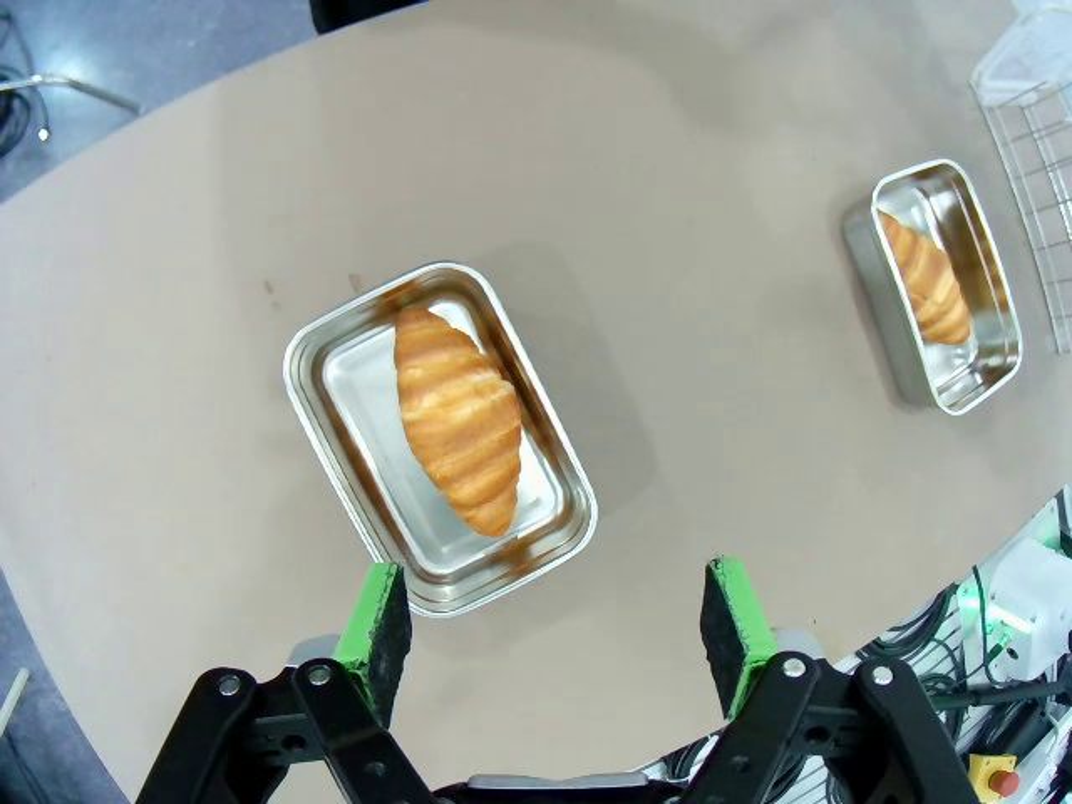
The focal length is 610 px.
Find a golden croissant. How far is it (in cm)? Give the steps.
Pixel: (459, 406)
Opposite edges: (449, 325), (475, 530)
Apparent size = √((475 − 449)² + (530 − 325)²) = 207 px
Real size ≈ 12.3 cm
Distance from the camera = focal length × real size / apparent size = 610 × 12.3 / 207 = 36.2 cm
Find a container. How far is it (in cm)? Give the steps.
Pixel: (340, 381)
Opposite edges: (339, 491), (543, 389)
Apparent size = √((543 − 339)² + (491 − 389)²) = 228 px
Real size ≈ 13.5 cm
Distance from the camera = focal length × real size / apparent size = 610 × 13.5 / 228 = 36.1 cm
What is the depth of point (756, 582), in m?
0.414
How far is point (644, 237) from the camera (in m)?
0.392
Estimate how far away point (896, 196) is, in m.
0.415
